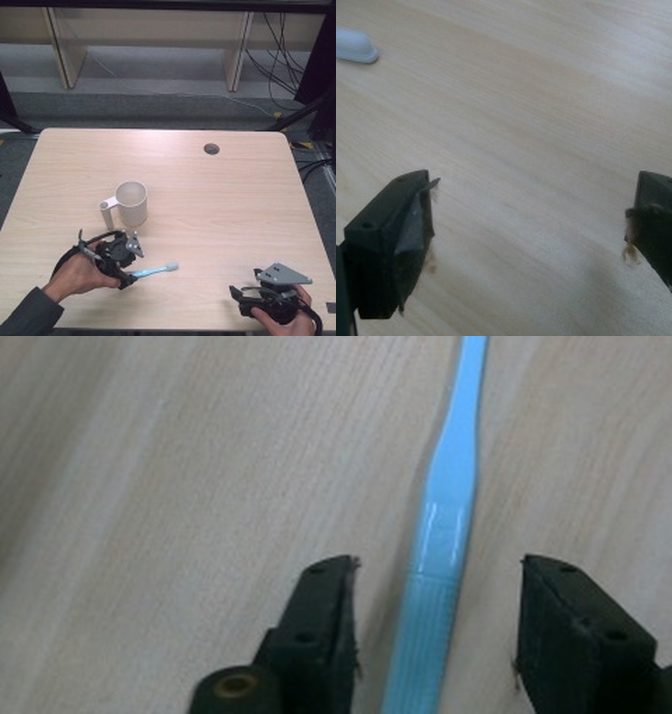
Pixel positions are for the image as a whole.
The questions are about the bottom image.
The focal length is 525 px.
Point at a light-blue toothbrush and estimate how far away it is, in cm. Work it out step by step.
Position in the image: (439, 571)
Edge pixels: (409, 555), (464, 565)
Apparent size = √((464 - 409)² + (565 - 555)²) = 56 px
Real size ≈ 1.3 cm
Depth = focal length × real size / apparent size = 525 × 1.3 / 56 = 12.2 cm
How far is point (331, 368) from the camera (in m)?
0.133
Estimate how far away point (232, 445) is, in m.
0.132
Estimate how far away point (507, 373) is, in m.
0.132
